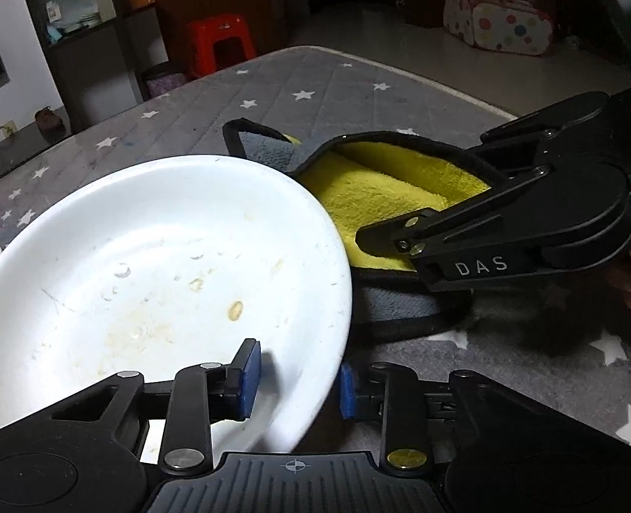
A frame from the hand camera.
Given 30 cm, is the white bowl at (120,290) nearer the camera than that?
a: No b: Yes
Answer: b
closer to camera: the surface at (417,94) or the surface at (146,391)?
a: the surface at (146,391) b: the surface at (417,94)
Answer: a
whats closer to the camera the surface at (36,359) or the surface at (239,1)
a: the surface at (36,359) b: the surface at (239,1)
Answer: a
